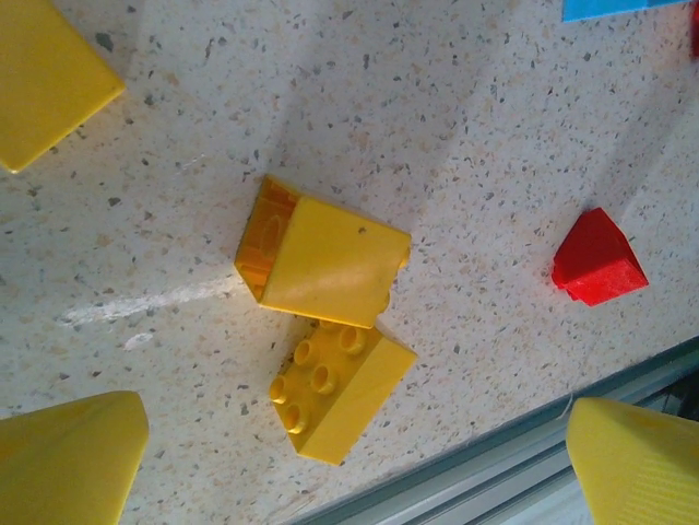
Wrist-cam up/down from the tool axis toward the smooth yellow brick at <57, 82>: Up.
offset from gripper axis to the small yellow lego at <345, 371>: Left by 0.3 cm, then down by 2.1 cm.
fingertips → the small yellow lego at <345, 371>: 4.4 cm.
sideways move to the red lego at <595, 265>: Right by 11.0 cm.
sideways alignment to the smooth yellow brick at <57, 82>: Left by 6.4 cm.
